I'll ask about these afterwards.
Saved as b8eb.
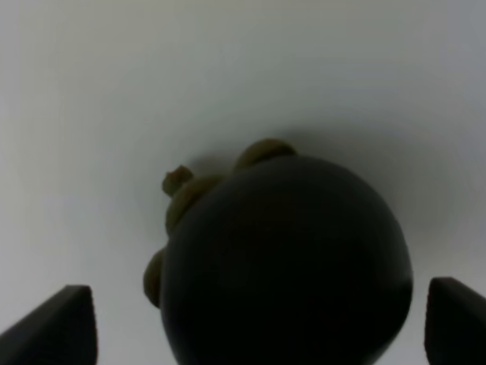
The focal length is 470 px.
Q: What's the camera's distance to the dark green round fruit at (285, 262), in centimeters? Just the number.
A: 10.8
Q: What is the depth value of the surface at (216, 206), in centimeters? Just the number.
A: 12.0
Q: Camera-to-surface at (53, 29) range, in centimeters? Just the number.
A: 14.6
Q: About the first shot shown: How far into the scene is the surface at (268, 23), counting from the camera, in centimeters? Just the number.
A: 14.3
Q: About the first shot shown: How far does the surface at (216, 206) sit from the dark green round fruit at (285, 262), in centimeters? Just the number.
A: 2.3
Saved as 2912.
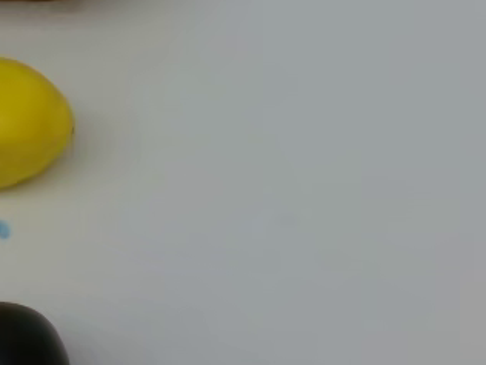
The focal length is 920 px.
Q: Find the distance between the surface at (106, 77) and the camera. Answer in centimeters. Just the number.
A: 50.6
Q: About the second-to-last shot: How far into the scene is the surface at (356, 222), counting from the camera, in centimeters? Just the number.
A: 11.5
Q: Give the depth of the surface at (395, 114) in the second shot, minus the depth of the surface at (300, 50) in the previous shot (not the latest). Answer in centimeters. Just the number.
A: 36.7
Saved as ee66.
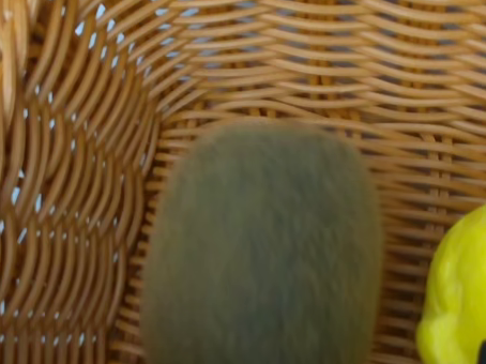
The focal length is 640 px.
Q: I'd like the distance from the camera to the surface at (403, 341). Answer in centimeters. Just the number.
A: 19.1
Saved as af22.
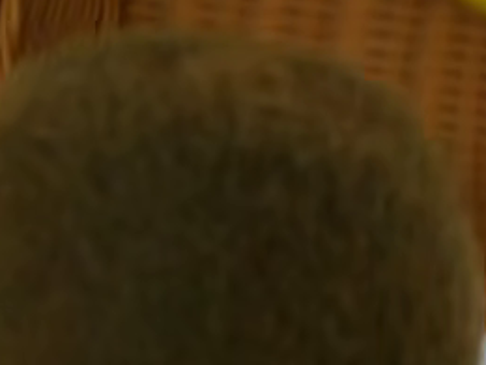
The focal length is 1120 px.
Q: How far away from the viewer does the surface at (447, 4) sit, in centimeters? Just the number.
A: 34.3
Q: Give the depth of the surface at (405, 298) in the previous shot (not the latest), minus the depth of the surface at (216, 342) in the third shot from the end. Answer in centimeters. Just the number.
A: -22.1
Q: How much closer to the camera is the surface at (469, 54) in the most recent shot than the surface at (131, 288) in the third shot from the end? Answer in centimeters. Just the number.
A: 8.8
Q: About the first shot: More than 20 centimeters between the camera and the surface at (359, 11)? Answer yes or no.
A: no
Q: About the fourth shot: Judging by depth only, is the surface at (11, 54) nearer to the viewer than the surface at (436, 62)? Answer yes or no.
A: yes
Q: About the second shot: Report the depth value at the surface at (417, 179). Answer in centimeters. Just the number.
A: 48.5
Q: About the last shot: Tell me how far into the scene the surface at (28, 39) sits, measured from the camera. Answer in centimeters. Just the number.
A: 28.7
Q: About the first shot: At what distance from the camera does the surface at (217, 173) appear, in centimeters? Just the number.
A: 15.7
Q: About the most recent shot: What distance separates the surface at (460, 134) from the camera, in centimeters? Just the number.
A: 33.6
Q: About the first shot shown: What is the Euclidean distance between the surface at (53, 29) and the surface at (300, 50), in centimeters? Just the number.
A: 7.5
